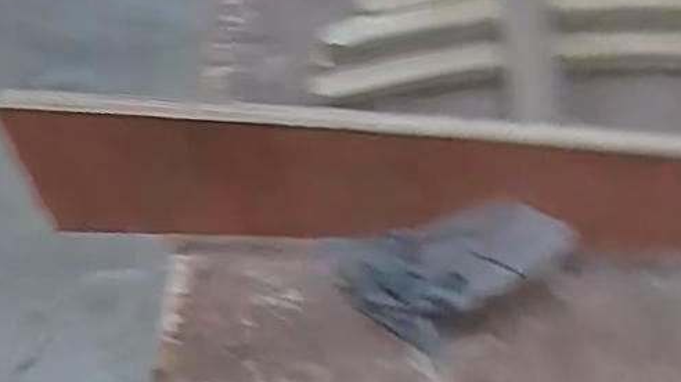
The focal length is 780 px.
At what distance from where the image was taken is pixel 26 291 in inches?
59.31

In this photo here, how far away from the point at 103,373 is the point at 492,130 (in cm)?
107.8

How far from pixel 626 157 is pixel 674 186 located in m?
0.055

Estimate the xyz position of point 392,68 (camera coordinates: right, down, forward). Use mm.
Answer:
(54, -128, 819)

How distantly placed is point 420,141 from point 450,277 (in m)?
0.134

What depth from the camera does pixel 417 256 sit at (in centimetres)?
65.3

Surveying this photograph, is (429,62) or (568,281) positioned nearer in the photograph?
(568,281)

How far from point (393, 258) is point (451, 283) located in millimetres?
53

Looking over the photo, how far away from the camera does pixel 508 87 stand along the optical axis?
2.813 ft

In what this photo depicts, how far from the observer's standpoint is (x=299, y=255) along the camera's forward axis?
0.698 metres

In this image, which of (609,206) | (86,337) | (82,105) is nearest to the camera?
(82,105)

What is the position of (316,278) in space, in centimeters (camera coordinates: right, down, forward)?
(-2.2, 7.8, 69.2)

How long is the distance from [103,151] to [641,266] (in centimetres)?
45.9

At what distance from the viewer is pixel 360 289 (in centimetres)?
67.9

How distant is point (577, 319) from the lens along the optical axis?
0.669 meters

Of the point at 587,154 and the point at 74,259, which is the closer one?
the point at 587,154

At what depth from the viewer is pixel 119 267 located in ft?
4.914

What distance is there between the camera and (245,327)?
2.236 ft

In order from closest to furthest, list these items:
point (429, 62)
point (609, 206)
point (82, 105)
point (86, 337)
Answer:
point (82, 105), point (609, 206), point (429, 62), point (86, 337)

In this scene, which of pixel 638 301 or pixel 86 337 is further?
pixel 86 337

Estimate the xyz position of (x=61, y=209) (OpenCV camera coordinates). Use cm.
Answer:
(-23.7, 1.6, 65.2)

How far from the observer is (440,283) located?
0.652m

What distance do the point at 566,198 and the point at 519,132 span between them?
0.095 meters
